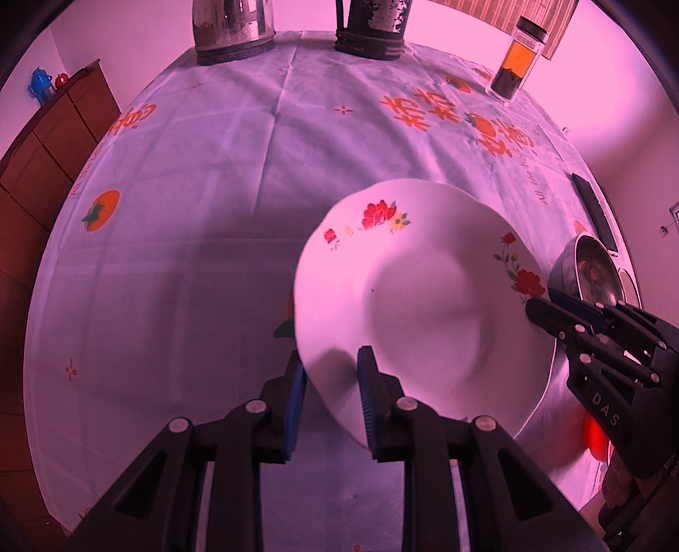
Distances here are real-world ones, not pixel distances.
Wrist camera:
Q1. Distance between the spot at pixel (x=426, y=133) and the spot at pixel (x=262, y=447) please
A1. ~319 millimetres

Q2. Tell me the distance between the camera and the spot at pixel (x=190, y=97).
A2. ~253 millimetres

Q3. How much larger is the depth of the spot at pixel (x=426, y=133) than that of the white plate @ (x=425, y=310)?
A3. ~88 millimetres

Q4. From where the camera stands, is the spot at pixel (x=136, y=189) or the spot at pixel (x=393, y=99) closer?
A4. the spot at pixel (x=136, y=189)

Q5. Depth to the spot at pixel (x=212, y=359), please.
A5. ~153 millimetres

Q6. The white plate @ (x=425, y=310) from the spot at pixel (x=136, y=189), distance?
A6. ~285 millimetres

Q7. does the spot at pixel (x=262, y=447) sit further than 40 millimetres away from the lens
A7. yes

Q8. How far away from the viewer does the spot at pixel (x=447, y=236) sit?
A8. ~168 millimetres

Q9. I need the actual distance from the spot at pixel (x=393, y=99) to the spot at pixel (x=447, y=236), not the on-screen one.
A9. ~234 millimetres

